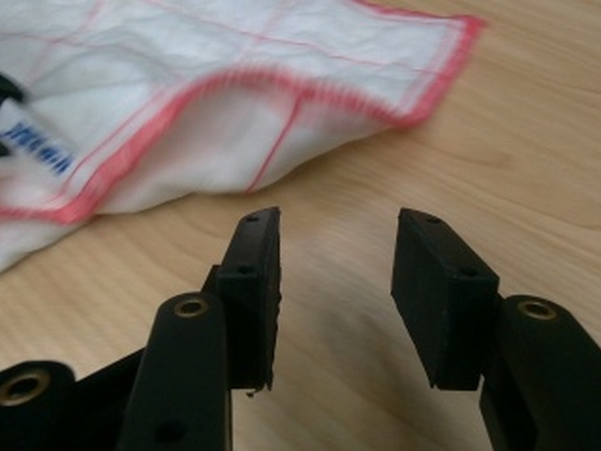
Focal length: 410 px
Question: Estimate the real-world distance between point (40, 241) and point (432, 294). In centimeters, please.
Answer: Approx. 14.6 cm

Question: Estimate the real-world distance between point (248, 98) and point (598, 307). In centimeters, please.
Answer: Approx. 13.7 cm

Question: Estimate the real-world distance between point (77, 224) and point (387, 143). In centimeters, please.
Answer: Approx. 12.5 cm

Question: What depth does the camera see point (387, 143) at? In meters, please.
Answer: Approx. 0.167 m

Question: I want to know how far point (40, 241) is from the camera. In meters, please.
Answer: Approx. 0.154 m

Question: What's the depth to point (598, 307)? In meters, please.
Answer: Approx. 0.130 m

